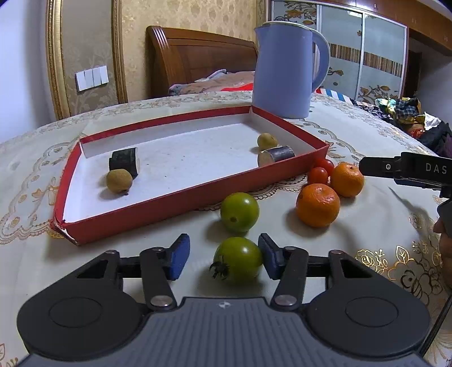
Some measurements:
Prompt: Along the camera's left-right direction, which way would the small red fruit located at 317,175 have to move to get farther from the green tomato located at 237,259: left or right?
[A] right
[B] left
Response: A

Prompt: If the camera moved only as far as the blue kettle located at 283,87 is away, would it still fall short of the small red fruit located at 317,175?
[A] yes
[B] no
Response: B

